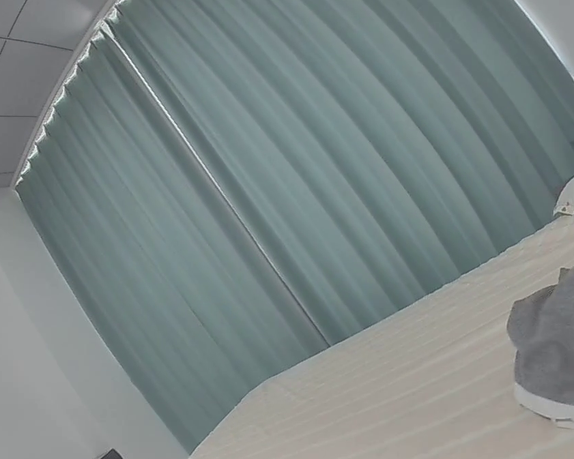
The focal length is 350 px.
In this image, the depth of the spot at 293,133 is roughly 180.6 cm.
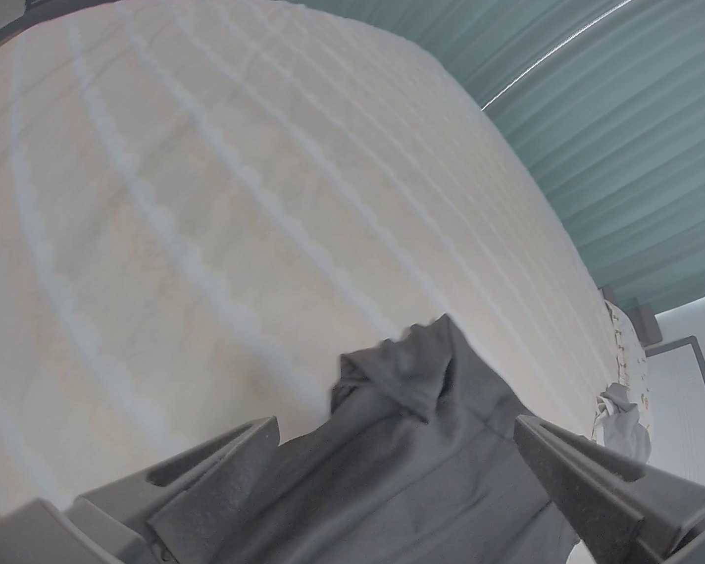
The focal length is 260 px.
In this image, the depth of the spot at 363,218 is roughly 24.1 cm.
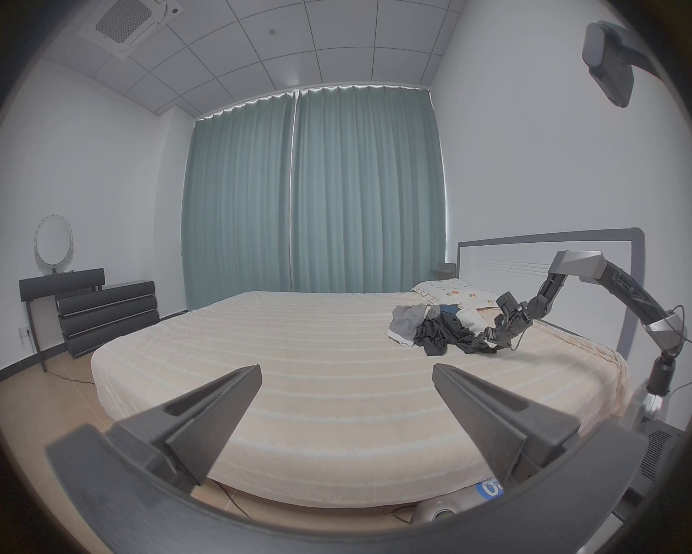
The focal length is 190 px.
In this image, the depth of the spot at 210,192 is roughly 194.1 cm.
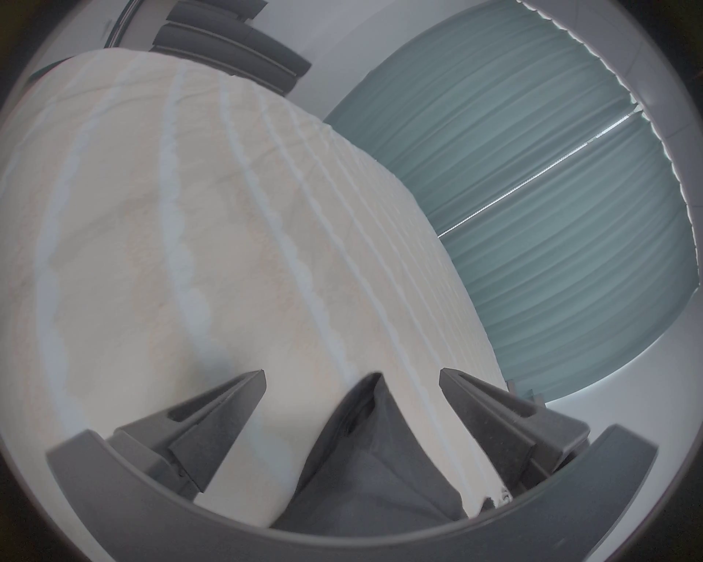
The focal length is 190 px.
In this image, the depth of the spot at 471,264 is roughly 121.7 cm.
